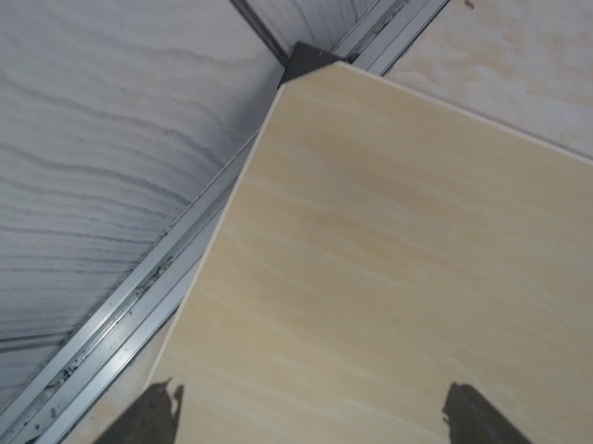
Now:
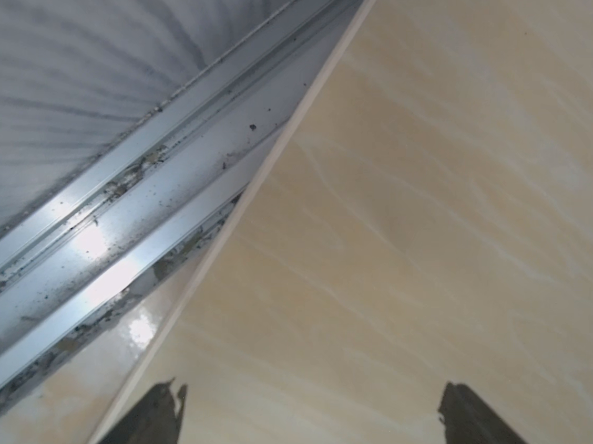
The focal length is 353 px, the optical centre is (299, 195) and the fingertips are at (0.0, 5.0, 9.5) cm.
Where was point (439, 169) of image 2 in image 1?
[311, 228]
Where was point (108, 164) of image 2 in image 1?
[136, 274]
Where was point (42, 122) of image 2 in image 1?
[91, 246]
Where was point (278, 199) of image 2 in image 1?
[217, 264]
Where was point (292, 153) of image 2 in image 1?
[222, 237]
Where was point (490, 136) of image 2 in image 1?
[340, 202]
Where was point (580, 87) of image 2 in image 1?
[393, 161]
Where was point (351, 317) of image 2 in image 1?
[272, 332]
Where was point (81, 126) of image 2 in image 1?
[114, 247]
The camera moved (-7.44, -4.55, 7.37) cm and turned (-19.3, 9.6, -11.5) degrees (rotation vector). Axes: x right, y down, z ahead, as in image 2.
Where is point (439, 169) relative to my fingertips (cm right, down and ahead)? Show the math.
Match in image 1: (311, 228)
Lens distortion: small
Corrected for the turn = (311, 228) rotated by (19.3, -9.6, 11.5) degrees = (256, 103)
Shift in x = 256 - 439 = -183 px
Pixels from centre = 256 - 299 = -43 px
Depth = (focal length * move right - pixels from centre * move ahead) / shift = (353 * (-7.44) - (-43) * 7.37) / (-183) = (-2626.32 - (-316.91)) / (-183) = -2309.41 / (-183) = 12.6 cm
Right of the camera = (x - centre x) * depth / focal length = (439 - 299) * 12.6 / 353 = 5.0 cm
Down from the camera = (y - centre y) * depth / focal length = (169 - 195) * 12.6 / 353 = -0.9 cm
From the fingertips = (right, down, depth) - fingertips = (5.0, -0.9, 12.6) - (0.0, 5.0, 9.5) = (5.0, -5.9, 3.1) cm
Between the fingers? no
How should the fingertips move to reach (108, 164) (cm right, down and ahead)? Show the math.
Match in image 1: (136, 274)
Lens distortion: small
Corrected for the turn = (136, 274) rotated by (19.3, -9.6, 11.5) degrees = (56, 112)
Shift in x = 56 - 108 = -52 px
Pixels from centre = 56 - 299 = -243 px
Depth = (focal length * move right - pixels from centre * move ahead) / shift = (353 * (-7.44) - (-243) * 7.37) / (-52) = (-2626.32 - (-1790.91)) / (-52) = -835.41 / (-52) = 16.1 cm
Right of the camera = (x - centre x) * depth / focal length = (108 - 299) * 16.1 / 353 = -8.7 cm
Down from the camera = (y - centre y) * depth / focal length = (164 - 195) * 16.1 / 353 = -1.4 cm
From the fingertips = (right, down, depth) - fingertips = (-8.7, -1.4, 16.1) - (0.0, 5.0, 9.5) = (-8.7, -6.4, 6.6) cm
Between the fingers? no
